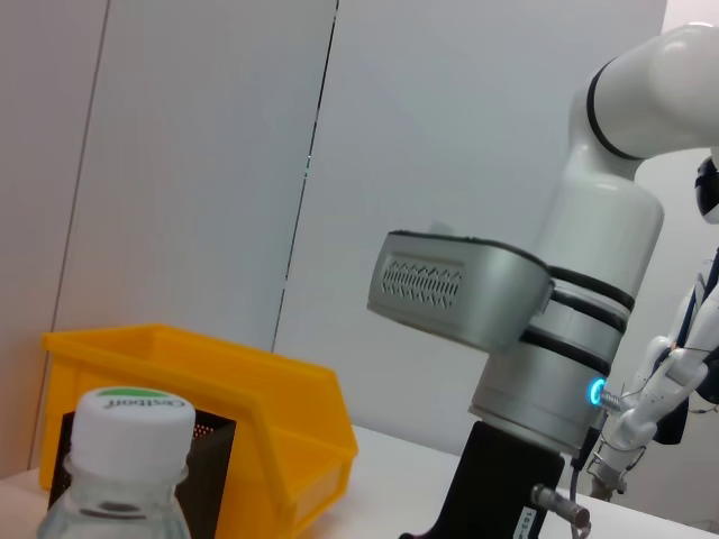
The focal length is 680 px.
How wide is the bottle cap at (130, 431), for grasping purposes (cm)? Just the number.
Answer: 3.1
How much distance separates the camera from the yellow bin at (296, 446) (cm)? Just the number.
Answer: 58.9
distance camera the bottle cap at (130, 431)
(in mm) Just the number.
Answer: 179
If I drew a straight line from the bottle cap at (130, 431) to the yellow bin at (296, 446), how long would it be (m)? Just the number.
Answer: 0.424
